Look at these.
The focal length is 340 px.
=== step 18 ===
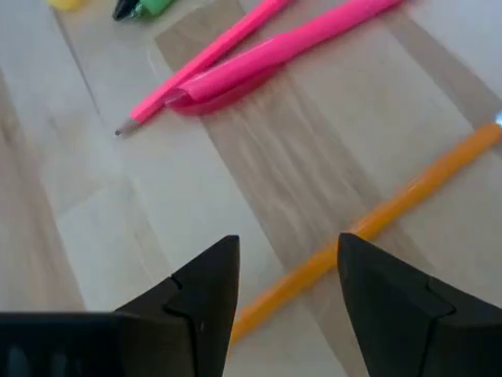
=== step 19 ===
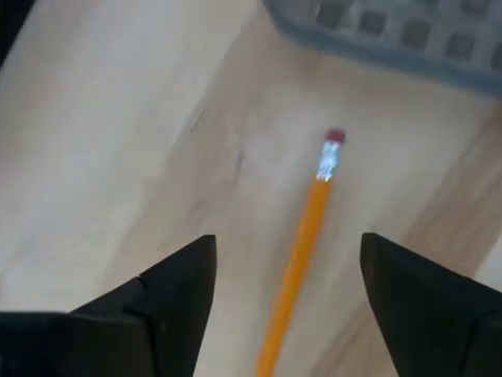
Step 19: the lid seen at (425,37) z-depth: 13 cm
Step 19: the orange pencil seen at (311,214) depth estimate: 14 cm
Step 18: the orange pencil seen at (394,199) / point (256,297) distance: 7 cm
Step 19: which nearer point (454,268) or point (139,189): point (454,268)
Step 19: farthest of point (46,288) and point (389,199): point (46,288)
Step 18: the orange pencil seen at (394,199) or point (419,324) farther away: the orange pencil seen at (394,199)
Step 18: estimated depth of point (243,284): 14 cm
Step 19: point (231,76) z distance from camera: 15 cm
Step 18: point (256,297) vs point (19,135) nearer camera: point (256,297)
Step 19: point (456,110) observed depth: 13 cm
